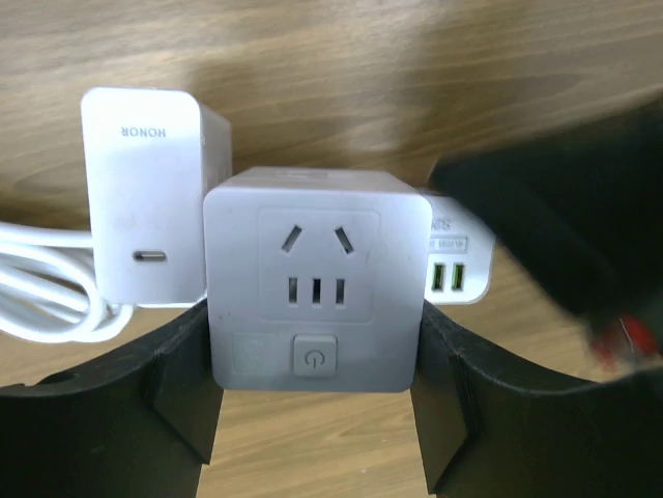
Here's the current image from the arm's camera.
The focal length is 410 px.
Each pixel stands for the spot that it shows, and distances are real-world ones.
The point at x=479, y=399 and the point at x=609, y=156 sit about 9 cm from each other.
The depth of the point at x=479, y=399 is 7 cm.
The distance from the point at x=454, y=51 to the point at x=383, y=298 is 13 cm.
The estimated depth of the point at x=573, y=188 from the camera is 13 cm.
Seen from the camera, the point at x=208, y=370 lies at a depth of 12 cm.
